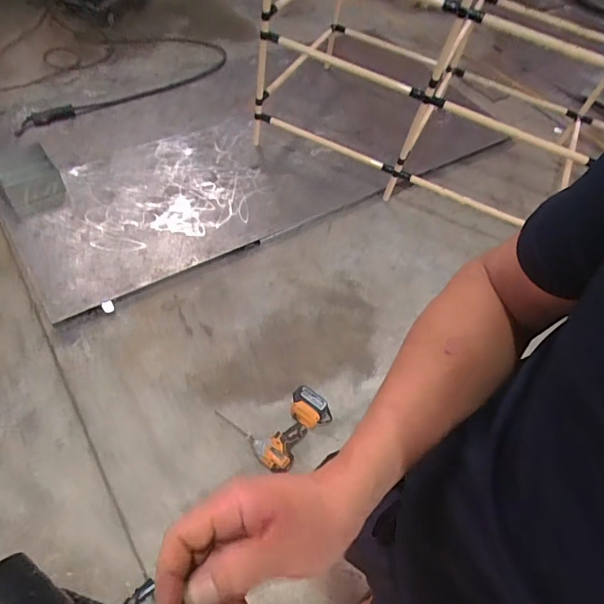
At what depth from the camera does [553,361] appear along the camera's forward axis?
11.35 inches

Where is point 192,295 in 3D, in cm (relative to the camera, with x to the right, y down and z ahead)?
(-41.0, -2.3, 170.4)

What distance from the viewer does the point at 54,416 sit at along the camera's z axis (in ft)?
4.613

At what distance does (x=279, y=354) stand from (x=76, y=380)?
67.1 cm

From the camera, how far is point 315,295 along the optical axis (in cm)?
172.7

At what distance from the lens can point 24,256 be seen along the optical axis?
5.952 feet

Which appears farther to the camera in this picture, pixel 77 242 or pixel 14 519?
pixel 77 242

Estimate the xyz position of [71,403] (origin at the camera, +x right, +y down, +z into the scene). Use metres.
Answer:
(-0.726, 0.319, 1.432)

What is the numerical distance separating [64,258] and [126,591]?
3.951 feet

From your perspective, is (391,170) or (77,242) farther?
(391,170)

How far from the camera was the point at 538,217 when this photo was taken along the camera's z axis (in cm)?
36.5

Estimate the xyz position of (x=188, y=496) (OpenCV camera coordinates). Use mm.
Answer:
(-316, 542, 1267)

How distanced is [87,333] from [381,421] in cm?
147.2

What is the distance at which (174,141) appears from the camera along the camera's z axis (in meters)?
2.434

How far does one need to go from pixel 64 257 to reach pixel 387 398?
1.754 meters

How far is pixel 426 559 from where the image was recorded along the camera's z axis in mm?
382

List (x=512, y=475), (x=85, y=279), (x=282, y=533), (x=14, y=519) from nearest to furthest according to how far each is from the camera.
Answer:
(x=282, y=533), (x=512, y=475), (x=14, y=519), (x=85, y=279)

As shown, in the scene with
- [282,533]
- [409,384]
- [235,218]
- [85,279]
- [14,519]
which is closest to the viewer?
[282,533]

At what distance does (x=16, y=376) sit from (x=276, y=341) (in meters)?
0.864

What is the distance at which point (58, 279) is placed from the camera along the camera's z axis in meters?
1.732

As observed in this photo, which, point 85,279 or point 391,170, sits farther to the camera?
point 391,170

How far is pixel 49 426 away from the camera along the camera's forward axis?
54.67 inches

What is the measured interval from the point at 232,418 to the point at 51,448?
0.535m
